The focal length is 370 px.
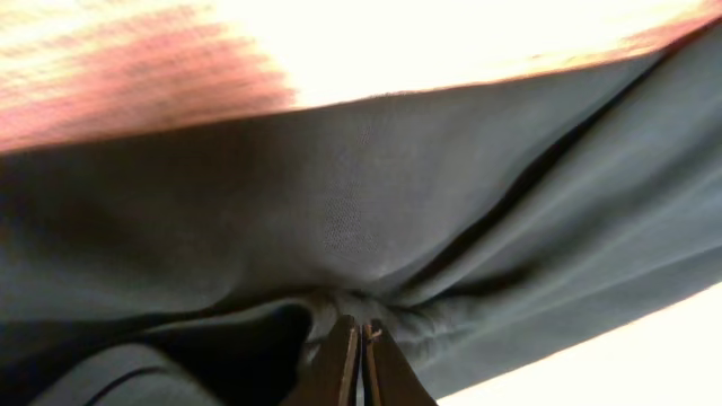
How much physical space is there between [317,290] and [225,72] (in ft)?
0.307

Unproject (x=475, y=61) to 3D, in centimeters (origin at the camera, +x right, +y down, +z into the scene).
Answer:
(4.5, -5.7, 14.6)

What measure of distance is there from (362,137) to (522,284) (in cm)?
11.3

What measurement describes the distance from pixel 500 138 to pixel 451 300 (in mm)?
81

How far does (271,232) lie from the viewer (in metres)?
0.146

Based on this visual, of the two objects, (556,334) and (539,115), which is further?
(556,334)

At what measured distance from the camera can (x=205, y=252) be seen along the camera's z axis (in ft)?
0.466

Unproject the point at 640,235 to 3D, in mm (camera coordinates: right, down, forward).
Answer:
(149, 17, 194)

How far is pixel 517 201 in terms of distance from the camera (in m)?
0.171

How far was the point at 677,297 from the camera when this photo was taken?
22.4 cm

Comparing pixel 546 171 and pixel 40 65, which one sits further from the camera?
pixel 546 171

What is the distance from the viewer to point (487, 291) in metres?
0.185

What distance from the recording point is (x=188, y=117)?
12.7cm

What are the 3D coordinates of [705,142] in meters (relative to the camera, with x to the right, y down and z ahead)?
(0.168, -0.030, 0.177)

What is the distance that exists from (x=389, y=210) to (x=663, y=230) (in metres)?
0.158

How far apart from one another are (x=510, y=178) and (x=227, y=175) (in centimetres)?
12.1

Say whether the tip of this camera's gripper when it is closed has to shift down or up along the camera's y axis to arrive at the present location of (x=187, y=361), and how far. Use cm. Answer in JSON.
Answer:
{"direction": "down", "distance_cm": 3.2}

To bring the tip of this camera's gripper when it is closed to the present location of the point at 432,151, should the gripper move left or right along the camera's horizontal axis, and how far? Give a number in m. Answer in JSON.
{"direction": "right", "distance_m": 0.030}

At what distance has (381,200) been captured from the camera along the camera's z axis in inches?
6.00

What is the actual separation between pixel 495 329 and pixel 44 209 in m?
0.204

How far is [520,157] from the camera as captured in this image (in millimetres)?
163

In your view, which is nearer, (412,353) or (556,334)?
(412,353)

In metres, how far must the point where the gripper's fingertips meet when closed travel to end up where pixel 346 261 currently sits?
0.064

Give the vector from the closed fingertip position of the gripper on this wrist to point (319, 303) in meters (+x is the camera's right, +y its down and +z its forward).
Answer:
(-0.017, 0.009, 0.060)

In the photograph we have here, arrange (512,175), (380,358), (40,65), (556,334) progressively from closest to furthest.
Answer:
(380,358) < (40,65) < (512,175) < (556,334)

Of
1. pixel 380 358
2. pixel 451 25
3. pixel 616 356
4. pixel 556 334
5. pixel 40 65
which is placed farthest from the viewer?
pixel 616 356

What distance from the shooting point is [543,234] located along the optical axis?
18.1 centimetres
